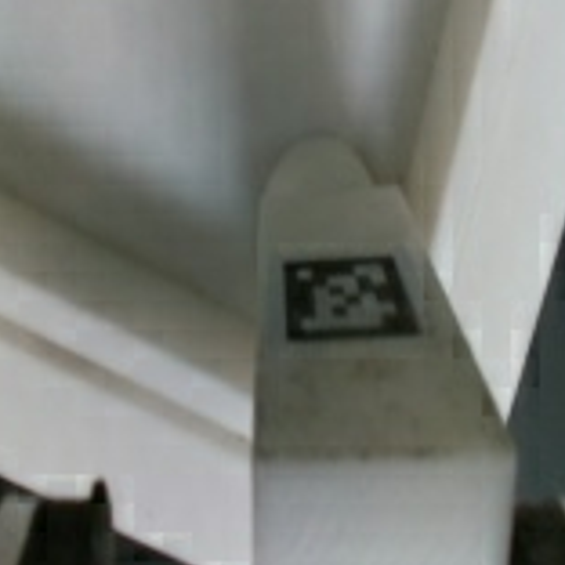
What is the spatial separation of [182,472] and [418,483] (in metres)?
0.09

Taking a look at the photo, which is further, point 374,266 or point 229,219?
point 229,219

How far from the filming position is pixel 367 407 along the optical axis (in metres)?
0.07

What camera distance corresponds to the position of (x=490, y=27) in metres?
0.12

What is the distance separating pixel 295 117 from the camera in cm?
15.2

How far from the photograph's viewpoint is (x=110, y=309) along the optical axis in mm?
135

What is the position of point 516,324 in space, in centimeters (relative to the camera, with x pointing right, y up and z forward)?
(5.4, -0.5, 13.7)

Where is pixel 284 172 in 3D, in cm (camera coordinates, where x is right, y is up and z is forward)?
(0.0, 1.6, 14.6)

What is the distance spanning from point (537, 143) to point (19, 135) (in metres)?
0.13

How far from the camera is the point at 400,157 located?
0.508 ft

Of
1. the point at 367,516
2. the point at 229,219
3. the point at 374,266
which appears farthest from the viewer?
the point at 229,219

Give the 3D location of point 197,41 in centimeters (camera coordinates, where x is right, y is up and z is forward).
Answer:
(-2.2, 3.5, 14.7)

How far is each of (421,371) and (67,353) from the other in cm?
8.8

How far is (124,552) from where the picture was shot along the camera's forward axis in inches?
7.01

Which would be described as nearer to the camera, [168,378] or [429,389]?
[429,389]

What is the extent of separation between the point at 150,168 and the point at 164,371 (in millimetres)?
34

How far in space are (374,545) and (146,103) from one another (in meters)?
0.11

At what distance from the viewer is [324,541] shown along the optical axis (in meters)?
0.07

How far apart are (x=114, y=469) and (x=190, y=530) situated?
2.1 centimetres

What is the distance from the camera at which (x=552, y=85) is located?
0.13 m

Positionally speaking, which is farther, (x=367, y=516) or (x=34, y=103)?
(x=34, y=103)

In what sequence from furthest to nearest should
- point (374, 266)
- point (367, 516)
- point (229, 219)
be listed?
point (229, 219) > point (374, 266) > point (367, 516)

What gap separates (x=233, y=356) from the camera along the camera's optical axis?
145 mm
